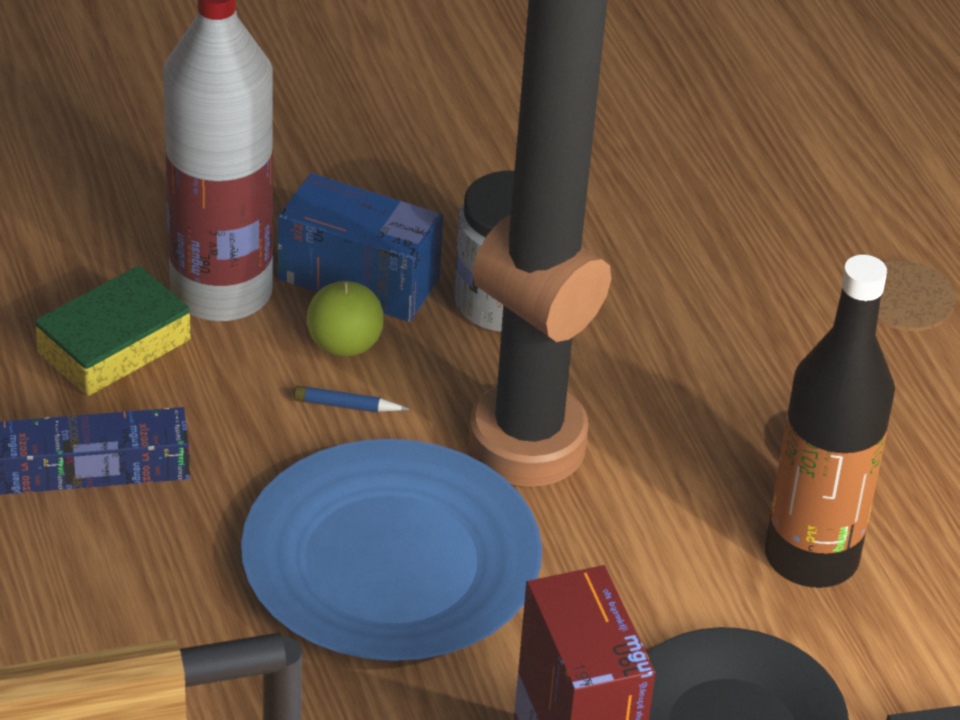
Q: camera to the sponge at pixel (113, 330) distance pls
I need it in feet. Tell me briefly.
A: Around 7.9 feet.
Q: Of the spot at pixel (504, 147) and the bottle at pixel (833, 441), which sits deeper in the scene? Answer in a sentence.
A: The more distant is the spot at pixel (504, 147).
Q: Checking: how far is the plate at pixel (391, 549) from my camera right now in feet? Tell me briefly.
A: Roughly 7.5 feet.
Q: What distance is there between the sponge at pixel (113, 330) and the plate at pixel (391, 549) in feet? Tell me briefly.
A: approx 1.0 feet
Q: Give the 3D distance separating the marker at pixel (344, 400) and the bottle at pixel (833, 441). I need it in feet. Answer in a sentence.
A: I'd say 1.4 feet.
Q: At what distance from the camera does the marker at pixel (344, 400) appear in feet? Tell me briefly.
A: 7.8 feet or so.
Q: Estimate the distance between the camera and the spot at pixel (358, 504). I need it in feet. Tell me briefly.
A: Approximately 7.6 feet.
